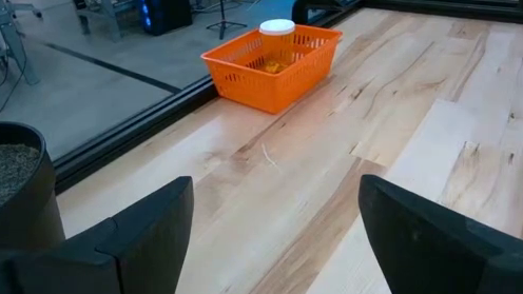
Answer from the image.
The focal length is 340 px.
Find the gripper-frame vertical offset from the pointing axis to the white cap @ column 277, row 27.
A. 33mm down
B. 33mm up
B.

Along the approach vector, what's the offset from the TCP to the basket @ column 265, row 91?
A. 2538mm
B. 569mm
C. 1202mm
D. 270mm
D.

Need depth of the white cap @ column 277, row 27 from the camera.
A. 1642mm
B. 837mm
C. 426mm
C.

